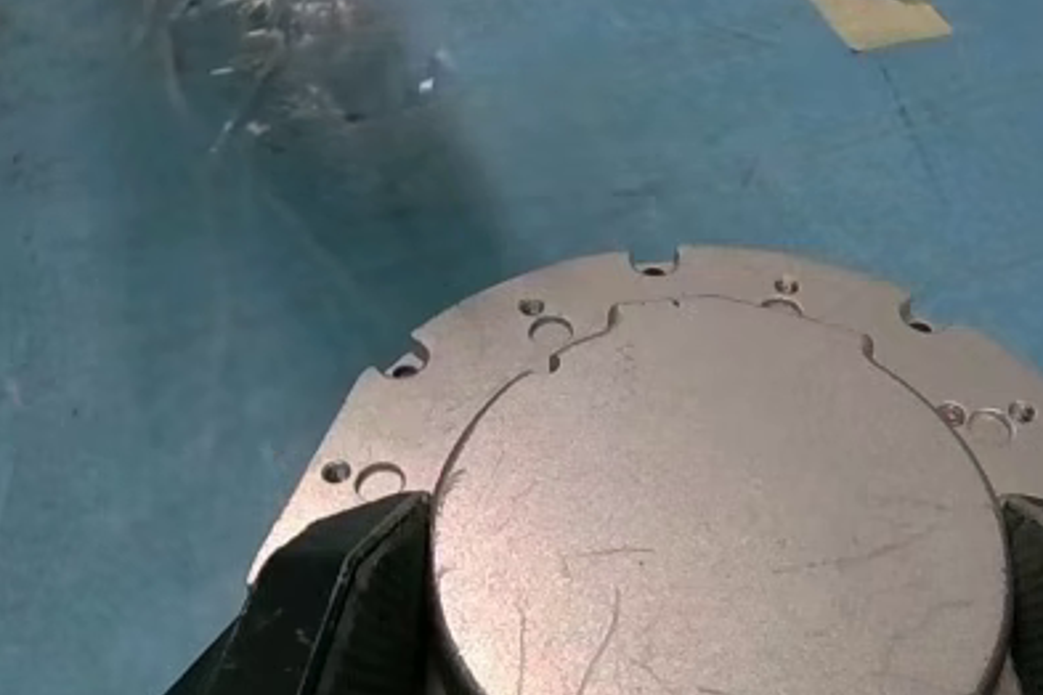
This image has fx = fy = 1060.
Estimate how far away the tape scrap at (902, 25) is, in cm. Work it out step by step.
Actual size ≈ 2.9 cm
Edge pixels: (819, 15), (951, 32)
Apparent size = √((951 − 819)² + (32 − 15)²) = 133 px
Distance = focal length × actual size ÷ apparent size = 1060 × 2.9 ÷ 133 = 23.1 cm
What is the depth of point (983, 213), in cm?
20.0
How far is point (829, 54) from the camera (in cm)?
23.0
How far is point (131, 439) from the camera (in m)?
0.178
